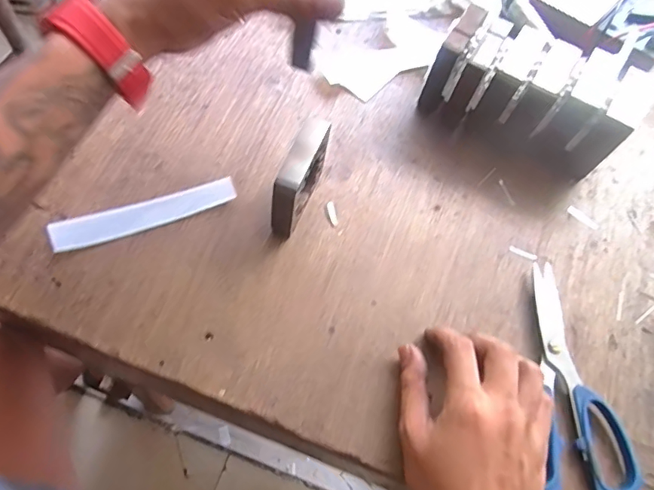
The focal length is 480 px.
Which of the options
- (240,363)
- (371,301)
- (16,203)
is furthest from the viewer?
(371,301)

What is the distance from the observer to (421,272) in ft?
1.367

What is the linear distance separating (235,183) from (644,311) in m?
0.372

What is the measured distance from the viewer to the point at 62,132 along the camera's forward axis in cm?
28.3

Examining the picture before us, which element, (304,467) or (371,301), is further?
(304,467)

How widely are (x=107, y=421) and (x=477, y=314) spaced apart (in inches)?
26.26

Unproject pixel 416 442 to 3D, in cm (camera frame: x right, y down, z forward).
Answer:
(5.9, 13.3, 32.1)

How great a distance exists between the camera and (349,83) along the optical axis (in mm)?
501

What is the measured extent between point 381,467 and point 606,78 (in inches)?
14.90

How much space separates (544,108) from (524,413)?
26.8cm

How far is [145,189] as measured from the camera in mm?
420

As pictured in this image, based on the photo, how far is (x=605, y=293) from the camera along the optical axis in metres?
0.430

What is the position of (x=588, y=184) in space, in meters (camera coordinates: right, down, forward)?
(0.250, -0.057, 0.481)

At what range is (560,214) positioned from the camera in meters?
0.461

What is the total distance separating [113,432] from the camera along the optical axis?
2.528 feet

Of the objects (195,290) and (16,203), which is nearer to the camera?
(16,203)

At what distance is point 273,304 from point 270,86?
236 mm

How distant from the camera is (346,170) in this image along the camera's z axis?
45.5 cm

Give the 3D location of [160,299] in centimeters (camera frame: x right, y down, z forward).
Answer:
(-13.5, 4.4, 37.7)

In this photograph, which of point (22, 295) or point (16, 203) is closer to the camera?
point (16, 203)

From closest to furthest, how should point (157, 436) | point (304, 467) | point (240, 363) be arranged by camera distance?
point (240, 363) → point (157, 436) → point (304, 467)

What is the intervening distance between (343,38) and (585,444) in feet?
1.449

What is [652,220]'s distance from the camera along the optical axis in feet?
1.550
